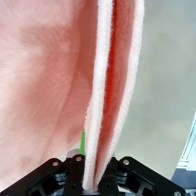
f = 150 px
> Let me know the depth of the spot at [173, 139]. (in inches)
19.1
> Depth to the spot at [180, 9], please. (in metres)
0.379
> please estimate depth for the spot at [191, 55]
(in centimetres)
40.9
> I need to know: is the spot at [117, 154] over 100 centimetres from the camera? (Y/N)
N
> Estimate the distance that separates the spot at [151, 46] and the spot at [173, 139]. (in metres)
0.333
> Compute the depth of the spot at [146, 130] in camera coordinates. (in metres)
0.499
